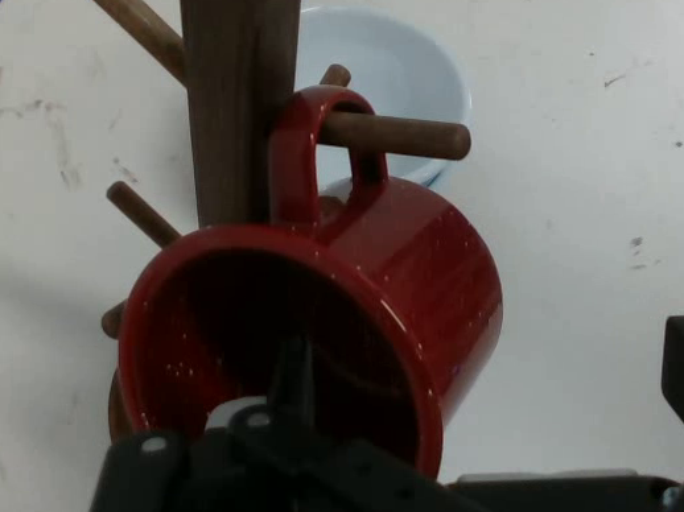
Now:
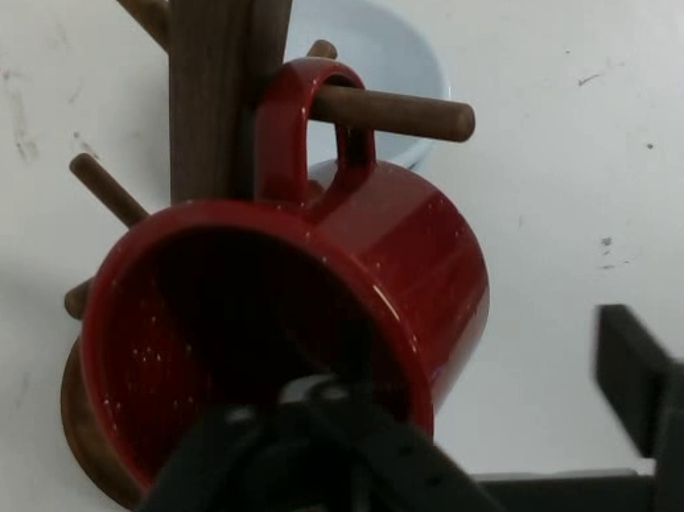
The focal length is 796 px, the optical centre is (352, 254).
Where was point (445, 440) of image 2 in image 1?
[480, 443]
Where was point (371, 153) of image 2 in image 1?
[383, 172]
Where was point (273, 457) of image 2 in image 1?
moved
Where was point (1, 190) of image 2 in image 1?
[47, 217]
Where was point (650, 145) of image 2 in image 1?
[679, 143]
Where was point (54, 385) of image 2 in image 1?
[102, 401]
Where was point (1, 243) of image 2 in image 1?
[49, 267]
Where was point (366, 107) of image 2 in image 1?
[370, 132]
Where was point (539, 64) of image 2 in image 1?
[563, 68]
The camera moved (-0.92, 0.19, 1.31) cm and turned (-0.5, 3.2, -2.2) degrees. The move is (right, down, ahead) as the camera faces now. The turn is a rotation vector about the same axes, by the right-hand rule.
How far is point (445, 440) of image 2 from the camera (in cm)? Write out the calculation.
Match in image 1: (480, 443)
Lens distortion: small
With the camera's turn undone = (480, 443) rotated by (0.5, -3.2, 2.2) degrees = (427, 438)
Shift in x = 427 - 445 = -18 px
Pixels from centre = 427 - 352 = 75 px
Depth = (focal length × move right - pixels from centre × move ahead) / shift = (796 × (-0.92) - 75 × 1.31) / (-18) = (-732.32 - 98.25) / (-18) = -830.57 / (-18) = 46.1 cm
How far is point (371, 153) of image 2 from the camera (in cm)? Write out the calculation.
Match in image 1: (383, 172)
Lens distortion: small
With the camera's turn undone = (383, 172) rotated by (0.5, -3.2, 2.2) degrees = (342, 165)
Shift in x = 342 - 371 = -29 px
Pixels from centre = 342 - 352 = -10 px
Depth = (focal length × move right - pixels from centre × move ahead) / shift = (796 × (-0.92) - (-10) × 1.31) / (-29) = (-732.32 - (-13.1)) / (-29) = -719.22 / (-29) = 24.8 cm
